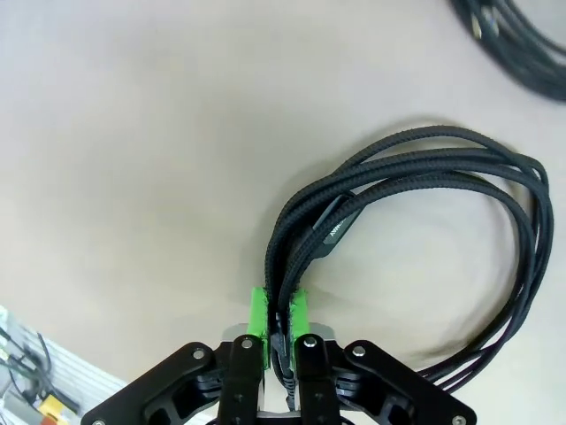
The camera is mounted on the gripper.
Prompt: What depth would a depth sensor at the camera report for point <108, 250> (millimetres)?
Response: 163 mm.

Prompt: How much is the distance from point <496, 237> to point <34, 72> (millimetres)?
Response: 264 mm.

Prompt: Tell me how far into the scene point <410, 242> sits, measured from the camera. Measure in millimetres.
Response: 150 mm.

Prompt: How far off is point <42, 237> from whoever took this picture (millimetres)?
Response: 163 mm.

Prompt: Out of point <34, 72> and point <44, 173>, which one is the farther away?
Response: Point <44, 173>.

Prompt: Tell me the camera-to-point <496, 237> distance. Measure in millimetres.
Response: 147 mm.

